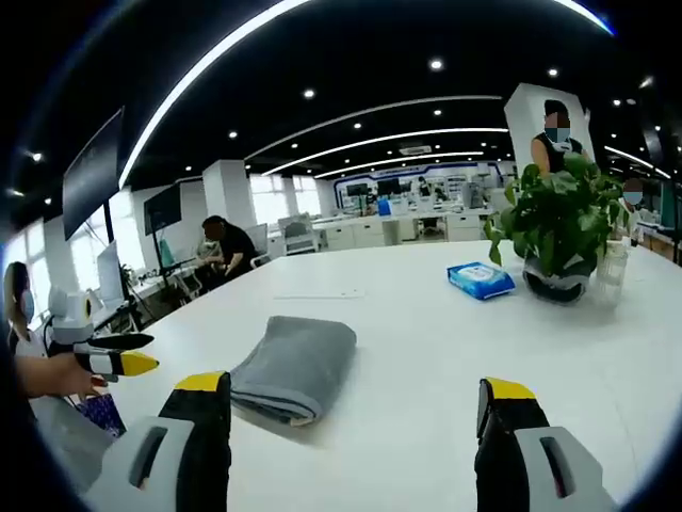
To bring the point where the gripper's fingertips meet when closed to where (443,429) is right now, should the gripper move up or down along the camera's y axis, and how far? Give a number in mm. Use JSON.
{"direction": "down", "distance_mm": 110}

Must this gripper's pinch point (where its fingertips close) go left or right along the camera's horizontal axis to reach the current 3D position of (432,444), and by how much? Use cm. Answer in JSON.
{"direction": "right", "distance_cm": 7.1}

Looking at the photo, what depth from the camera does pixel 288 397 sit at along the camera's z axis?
219 millimetres

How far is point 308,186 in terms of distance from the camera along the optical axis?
576.1 cm

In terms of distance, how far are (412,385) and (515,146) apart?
4374 millimetres

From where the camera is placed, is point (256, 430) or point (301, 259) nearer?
point (256, 430)

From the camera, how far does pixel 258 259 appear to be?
2084 mm

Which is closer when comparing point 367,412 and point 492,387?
point 492,387

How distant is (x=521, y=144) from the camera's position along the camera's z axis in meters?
2.440

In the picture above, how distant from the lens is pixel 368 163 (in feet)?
18.139

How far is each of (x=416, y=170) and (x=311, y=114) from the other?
3357 mm

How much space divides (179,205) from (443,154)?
5990mm

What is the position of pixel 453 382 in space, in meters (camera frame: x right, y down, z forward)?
(0.133, 0.140, 0.247)

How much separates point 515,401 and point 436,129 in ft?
18.048

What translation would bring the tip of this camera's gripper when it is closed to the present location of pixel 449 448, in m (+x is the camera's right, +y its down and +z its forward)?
(0.086, 0.117, 0.030)

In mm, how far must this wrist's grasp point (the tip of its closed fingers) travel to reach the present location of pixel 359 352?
238

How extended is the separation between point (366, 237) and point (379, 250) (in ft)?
5.684

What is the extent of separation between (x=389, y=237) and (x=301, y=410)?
289.4 cm

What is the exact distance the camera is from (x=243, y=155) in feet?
12.152

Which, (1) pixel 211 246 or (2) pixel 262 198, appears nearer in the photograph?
(1) pixel 211 246

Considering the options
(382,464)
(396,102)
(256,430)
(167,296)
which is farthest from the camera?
(396,102)

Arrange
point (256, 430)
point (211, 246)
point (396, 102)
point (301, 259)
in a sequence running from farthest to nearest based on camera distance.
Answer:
point (396, 102), point (211, 246), point (301, 259), point (256, 430)

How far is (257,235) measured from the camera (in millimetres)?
2249

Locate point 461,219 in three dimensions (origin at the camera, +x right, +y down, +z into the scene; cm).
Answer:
(131.7, -65.6, 239.7)

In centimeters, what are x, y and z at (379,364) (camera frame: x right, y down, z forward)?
(4.3, 13.5, 31.8)

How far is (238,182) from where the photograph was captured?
12.310ft

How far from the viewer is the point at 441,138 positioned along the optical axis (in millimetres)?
4737
